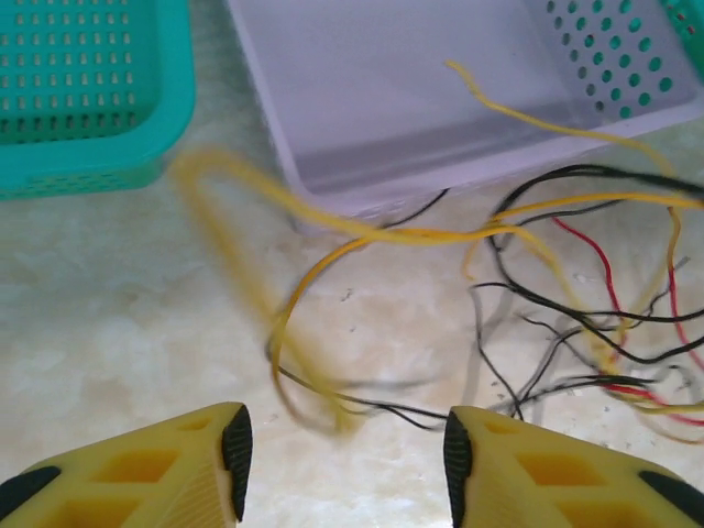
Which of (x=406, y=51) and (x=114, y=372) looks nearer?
(x=114, y=372)

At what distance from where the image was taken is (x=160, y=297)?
0.254 meters

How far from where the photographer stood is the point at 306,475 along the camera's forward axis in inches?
9.63

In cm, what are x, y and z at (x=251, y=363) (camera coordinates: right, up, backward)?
(-5.5, -5.6, -25.4)

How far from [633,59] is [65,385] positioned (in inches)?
15.92

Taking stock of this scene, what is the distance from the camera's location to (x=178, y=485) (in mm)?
61

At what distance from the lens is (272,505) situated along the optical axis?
23.8 cm

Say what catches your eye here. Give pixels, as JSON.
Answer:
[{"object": "blurred yellow cable", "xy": [385, 234]}]

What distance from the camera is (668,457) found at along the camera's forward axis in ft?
0.927

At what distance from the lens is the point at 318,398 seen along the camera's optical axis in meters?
0.255

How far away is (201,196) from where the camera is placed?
272 mm

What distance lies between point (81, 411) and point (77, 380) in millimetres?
17

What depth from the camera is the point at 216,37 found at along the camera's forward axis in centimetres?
29.9

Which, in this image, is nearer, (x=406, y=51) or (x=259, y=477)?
(x=259, y=477)

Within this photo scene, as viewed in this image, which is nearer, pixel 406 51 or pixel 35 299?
pixel 35 299

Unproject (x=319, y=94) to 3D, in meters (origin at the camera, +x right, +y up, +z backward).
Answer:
(-0.017, 0.120, -0.300)

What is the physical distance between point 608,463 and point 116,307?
0.826ft

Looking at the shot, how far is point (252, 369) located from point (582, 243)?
9.62 inches
